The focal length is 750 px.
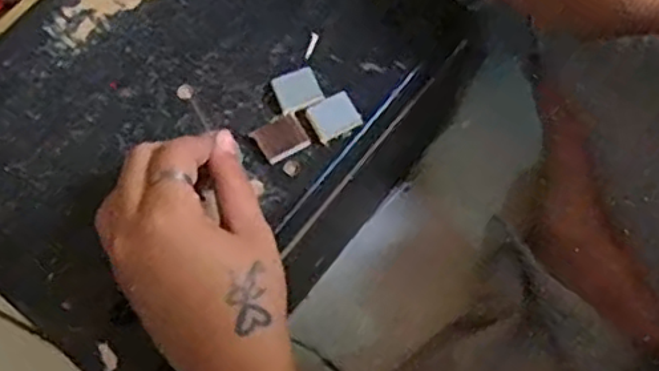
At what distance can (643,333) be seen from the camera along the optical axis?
400 millimetres

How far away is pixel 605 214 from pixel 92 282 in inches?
11.17

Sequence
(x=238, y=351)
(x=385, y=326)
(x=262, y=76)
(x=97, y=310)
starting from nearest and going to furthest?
(x=238, y=351), (x=97, y=310), (x=262, y=76), (x=385, y=326)

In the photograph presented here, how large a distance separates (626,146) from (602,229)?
49 mm

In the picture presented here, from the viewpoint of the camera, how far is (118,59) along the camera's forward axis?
1.387 ft

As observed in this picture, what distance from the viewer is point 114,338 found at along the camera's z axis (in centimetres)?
36.3

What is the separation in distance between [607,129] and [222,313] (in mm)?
255

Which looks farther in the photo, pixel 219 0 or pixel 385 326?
pixel 385 326

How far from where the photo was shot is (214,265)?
31.5 centimetres

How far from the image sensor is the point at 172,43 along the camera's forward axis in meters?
0.43

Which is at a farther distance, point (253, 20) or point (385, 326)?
point (385, 326)

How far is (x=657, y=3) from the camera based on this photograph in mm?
324

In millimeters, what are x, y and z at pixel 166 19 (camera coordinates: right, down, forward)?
(-93, -95, 432)

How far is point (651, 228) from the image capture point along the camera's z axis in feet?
1.33

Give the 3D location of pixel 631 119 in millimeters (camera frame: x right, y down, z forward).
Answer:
(170, -37, 420)

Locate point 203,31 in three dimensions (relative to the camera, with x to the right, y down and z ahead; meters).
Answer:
(-0.071, -0.088, 0.428)

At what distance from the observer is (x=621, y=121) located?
0.43m

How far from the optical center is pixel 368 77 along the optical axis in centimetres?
40.8

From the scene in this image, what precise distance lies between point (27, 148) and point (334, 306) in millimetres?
221

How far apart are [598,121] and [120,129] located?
0.901ft

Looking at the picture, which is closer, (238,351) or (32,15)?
(238,351)

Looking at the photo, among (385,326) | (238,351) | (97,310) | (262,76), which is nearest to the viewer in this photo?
(238,351)

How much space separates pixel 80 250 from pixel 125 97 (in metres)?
0.09
